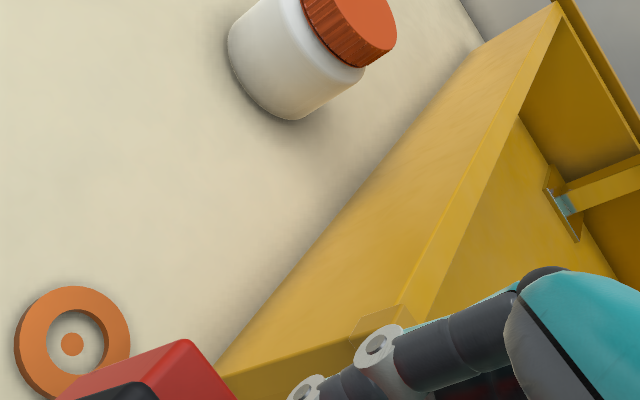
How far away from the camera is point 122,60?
49.0cm

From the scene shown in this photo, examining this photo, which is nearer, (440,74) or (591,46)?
(440,74)

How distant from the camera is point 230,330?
46.6 cm

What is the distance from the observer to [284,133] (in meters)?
0.612

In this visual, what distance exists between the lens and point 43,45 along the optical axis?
0.440m

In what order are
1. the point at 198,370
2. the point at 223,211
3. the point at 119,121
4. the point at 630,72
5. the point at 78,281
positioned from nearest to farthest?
the point at 198,370 < the point at 78,281 < the point at 119,121 < the point at 223,211 < the point at 630,72

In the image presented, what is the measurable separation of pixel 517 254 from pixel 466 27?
0.504m

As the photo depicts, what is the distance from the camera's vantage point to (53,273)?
381 millimetres

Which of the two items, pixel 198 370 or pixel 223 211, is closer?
pixel 198 370

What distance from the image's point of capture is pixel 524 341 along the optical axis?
7.3cm

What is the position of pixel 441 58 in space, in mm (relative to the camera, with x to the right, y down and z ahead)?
(203, -237, 1009)

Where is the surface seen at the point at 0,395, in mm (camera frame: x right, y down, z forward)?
(-176, 108, 332)

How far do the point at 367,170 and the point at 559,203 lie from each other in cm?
53.0

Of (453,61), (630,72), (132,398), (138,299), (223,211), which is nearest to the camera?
(132,398)

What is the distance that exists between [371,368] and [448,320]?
15 mm

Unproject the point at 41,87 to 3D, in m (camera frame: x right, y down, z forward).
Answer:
(-0.196, -0.079, 0.426)

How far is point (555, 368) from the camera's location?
0.217 feet

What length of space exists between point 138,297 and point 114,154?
0.359ft

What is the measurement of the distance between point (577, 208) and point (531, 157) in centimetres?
12.5

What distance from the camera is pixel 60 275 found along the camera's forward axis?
38.4cm

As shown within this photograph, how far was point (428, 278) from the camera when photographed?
14.85 inches

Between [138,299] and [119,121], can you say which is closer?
[138,299]

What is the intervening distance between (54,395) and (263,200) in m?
0.254
